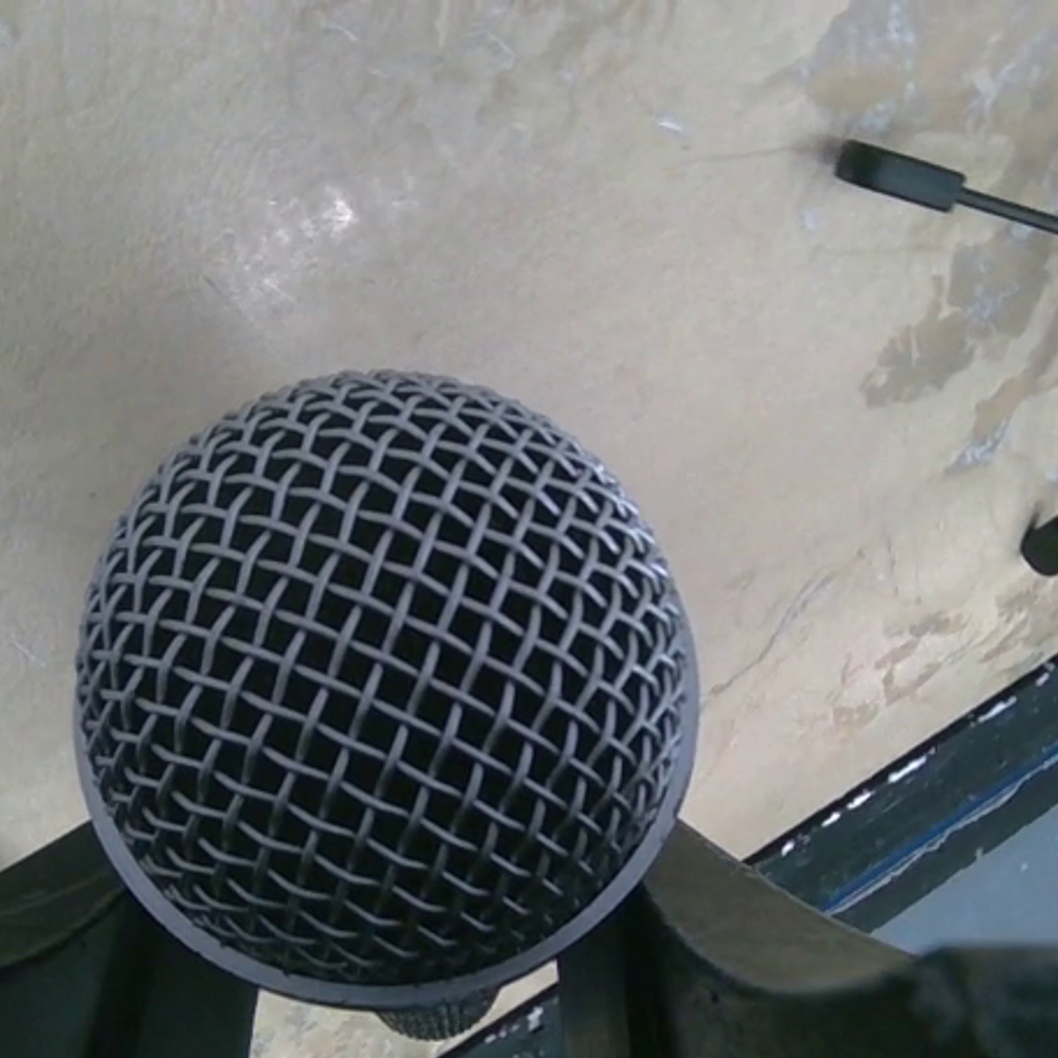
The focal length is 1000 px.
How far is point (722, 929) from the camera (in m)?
0.072
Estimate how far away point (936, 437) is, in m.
0.270
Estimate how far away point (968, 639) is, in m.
0.346
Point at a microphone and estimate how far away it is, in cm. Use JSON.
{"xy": [390, 697], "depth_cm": 6.3}
